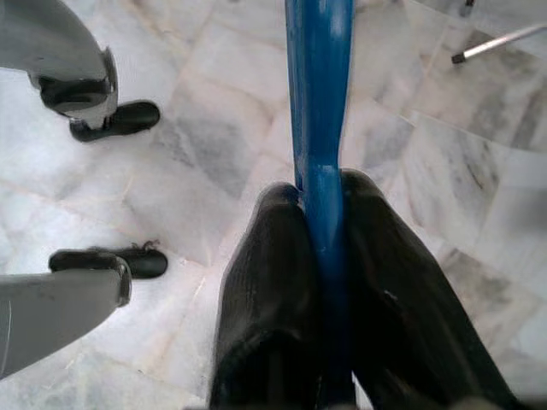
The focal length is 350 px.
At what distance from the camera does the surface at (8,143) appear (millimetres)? ~738mm
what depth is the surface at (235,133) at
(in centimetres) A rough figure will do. ~84cm
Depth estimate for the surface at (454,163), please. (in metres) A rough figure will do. ~0.97m
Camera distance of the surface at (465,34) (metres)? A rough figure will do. ~1.01m
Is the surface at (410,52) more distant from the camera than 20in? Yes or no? yes
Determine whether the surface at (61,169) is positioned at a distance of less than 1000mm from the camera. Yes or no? yes
